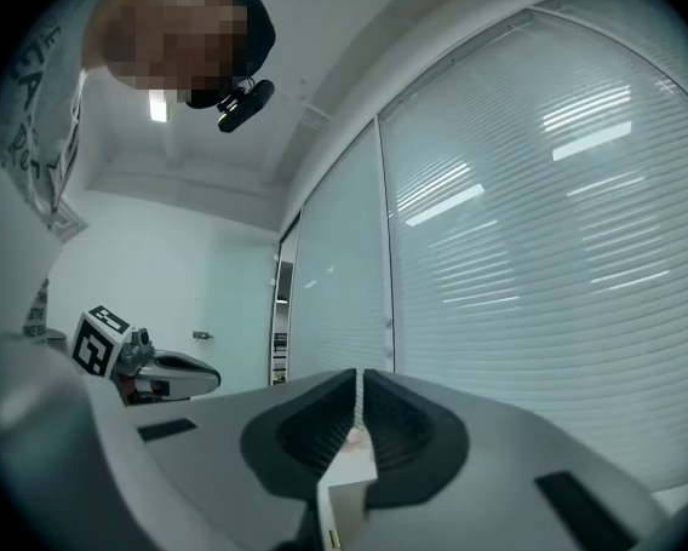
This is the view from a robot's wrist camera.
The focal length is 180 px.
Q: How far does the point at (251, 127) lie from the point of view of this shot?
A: 1945 mm.
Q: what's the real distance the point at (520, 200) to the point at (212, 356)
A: 2593 mm.
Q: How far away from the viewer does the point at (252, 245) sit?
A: 2366 mm.
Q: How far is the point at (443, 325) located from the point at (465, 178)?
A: 423 mm.
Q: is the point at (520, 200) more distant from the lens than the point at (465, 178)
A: Nope.
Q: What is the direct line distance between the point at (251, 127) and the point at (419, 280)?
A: 2883 mm.
